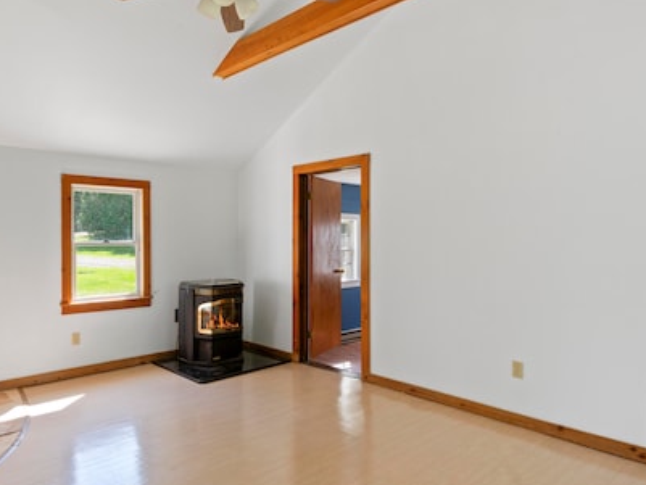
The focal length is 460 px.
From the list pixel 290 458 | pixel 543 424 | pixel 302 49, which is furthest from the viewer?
pixel 302 49

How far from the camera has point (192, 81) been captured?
3.89 metres

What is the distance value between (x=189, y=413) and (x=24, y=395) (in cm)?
154

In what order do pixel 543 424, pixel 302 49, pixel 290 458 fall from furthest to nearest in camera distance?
pixel 302 49 → pixel 543 424 → pixel 290 458

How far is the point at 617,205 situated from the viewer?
10.0 feet

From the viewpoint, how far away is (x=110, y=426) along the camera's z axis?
3.19 metres

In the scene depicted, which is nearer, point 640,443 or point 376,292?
point 640,443

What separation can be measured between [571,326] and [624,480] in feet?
3.00

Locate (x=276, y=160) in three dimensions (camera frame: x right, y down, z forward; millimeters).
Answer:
(-560, -941, 5208)

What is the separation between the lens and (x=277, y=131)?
5.16m

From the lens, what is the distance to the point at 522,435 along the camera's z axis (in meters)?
3.29

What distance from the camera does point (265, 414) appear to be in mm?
3507

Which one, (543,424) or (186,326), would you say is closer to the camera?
(543,424)

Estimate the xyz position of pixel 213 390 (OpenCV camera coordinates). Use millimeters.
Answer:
(-989, 1311, 4013)

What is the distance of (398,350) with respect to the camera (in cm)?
415

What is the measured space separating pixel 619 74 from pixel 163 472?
3.64 metres

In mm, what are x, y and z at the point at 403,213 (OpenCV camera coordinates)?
(678, -256, 4109)

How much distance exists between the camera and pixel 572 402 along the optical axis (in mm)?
3255

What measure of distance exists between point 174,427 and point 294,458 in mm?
947

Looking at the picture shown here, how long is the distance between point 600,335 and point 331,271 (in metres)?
2.85

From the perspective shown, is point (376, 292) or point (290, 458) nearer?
point (290, 458)

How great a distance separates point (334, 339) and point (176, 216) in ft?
7.71

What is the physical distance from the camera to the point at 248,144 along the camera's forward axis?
5.19 m
